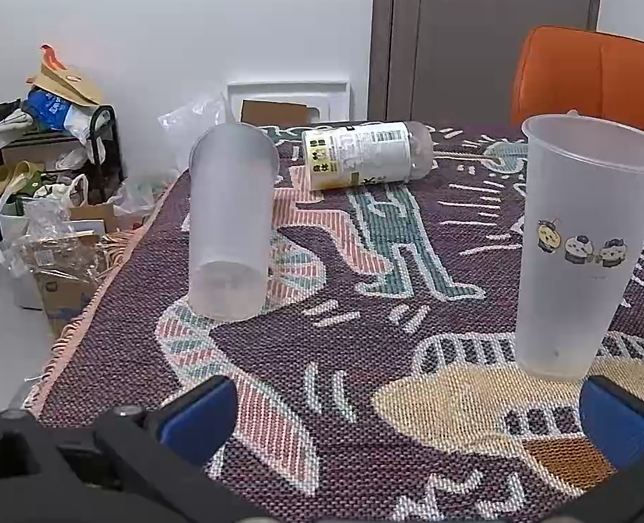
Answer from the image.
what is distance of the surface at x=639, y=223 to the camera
0.23 m
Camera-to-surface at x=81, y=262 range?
1.28 m
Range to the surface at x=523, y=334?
0.30 m
